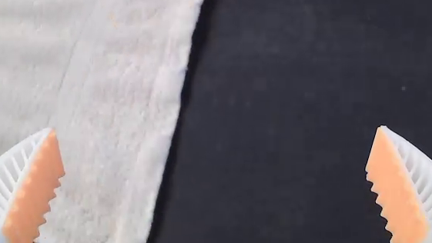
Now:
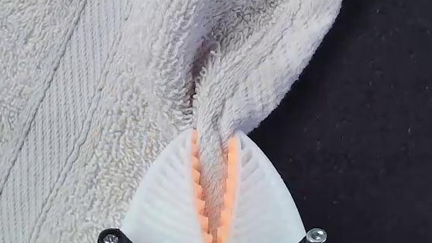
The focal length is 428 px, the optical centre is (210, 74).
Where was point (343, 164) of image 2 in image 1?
[225, 10]
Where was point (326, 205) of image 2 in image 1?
[219, 24]
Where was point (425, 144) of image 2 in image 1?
[263, 0]
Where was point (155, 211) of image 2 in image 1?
[150, 29]
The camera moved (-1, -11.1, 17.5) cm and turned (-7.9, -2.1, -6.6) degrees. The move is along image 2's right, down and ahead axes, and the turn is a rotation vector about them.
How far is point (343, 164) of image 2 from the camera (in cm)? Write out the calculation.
In image 1: (225, 10)
Lens distortion: too large to triangulate
Depth ≈ 11.6 cm
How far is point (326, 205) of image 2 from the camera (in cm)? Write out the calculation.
In image 1: (219, 24)
Lens distortion: too large to triangulate
Depth ≈ 11.3 cm
